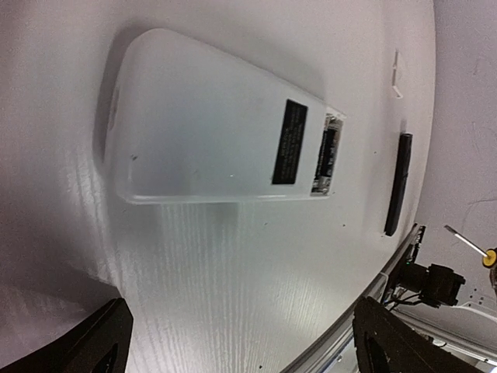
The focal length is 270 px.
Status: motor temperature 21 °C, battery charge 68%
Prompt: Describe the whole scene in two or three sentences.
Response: A white, rounded plastic device rests on a pale table, with a thin black bar and a small white piece farther along the surface. Past the table's edge are a metal frame, a black mechanical part and a tool with a yellow handle. Two dark gripper fingers show at the bottom of the view.

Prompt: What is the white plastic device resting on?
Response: A pale tabletop

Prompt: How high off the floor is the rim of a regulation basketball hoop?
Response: 10 feet (about 3.05 m)

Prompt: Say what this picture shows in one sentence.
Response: A white plastic device with a black label and an open compartment at one end lies on a pale tabletop, seen from just above a gripper.

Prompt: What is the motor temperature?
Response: The motor temperature is 21 °C.

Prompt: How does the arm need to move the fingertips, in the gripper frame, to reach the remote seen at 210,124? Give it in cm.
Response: left: 1.0 cm, then up: 6.8 cm, then forward: 2.4 cm

